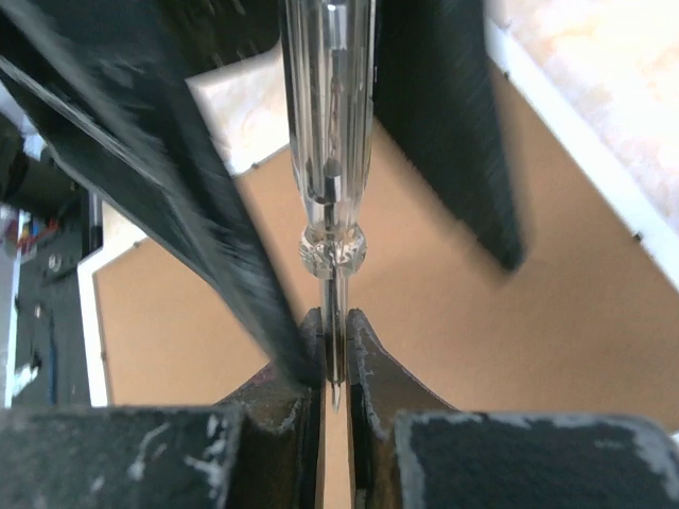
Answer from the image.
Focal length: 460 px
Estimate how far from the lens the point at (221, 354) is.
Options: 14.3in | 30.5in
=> 14.3in
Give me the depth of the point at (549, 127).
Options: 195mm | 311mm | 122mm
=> 311mm
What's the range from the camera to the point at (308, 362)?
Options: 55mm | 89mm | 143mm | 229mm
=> 89mm
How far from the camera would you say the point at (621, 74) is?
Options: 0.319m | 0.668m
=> 0.319m
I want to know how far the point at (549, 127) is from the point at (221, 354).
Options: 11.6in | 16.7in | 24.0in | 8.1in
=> 11.6in
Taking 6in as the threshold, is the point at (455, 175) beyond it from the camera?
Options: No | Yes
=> No
